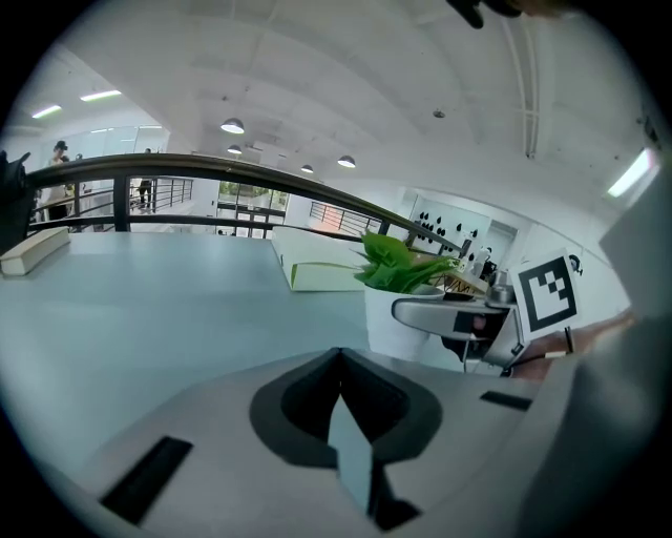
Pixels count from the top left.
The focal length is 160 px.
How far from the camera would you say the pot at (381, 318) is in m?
0.18m.
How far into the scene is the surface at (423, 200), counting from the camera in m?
5.03m.
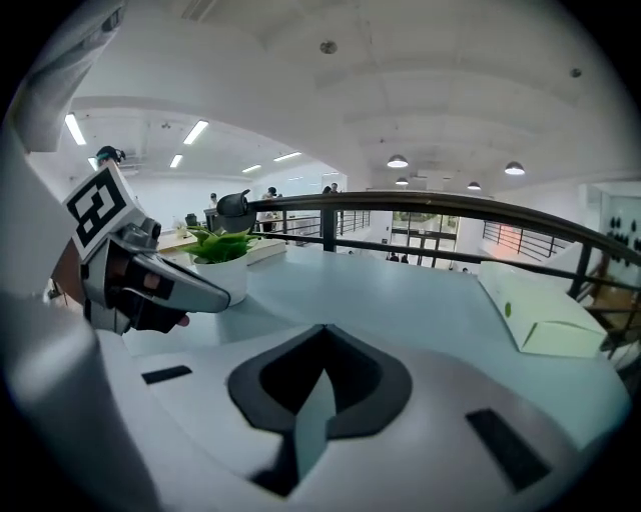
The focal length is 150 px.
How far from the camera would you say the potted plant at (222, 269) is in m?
0.26m.
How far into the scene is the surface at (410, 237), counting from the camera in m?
6.90m.
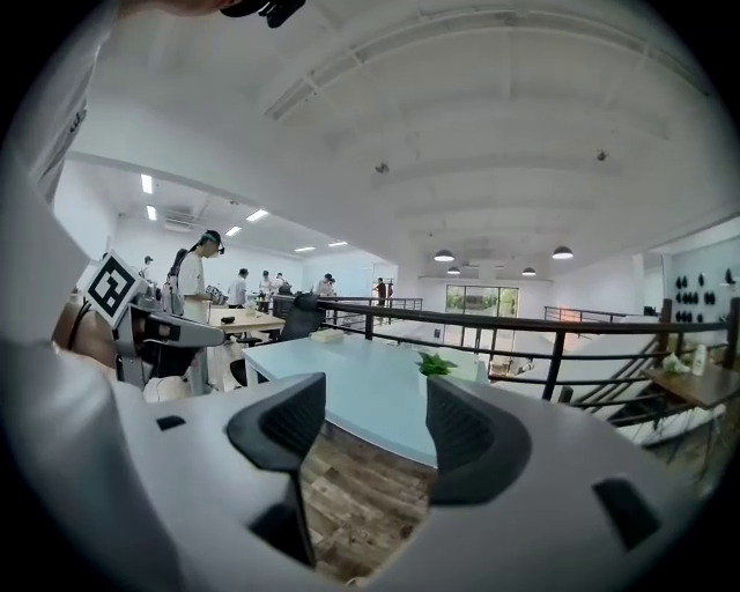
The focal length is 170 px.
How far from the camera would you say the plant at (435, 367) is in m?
0.57m.
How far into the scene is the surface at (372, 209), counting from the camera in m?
4.02m.
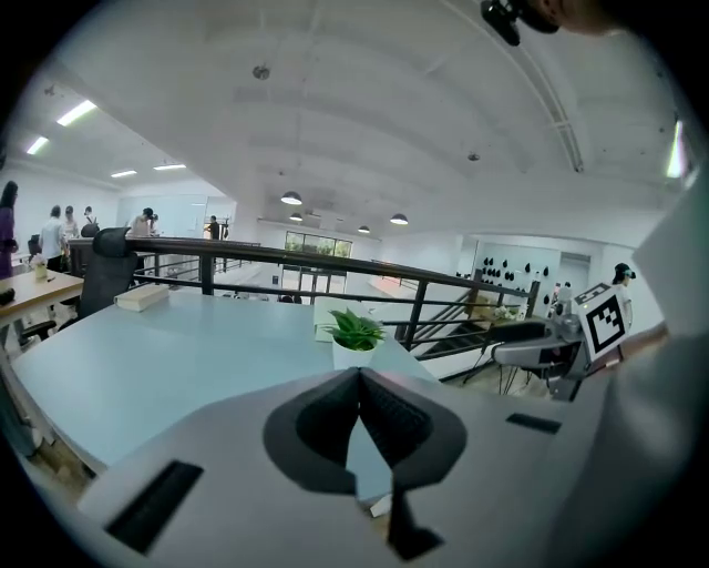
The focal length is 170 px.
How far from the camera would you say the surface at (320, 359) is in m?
0.44m.
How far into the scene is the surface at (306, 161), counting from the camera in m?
3.89m.
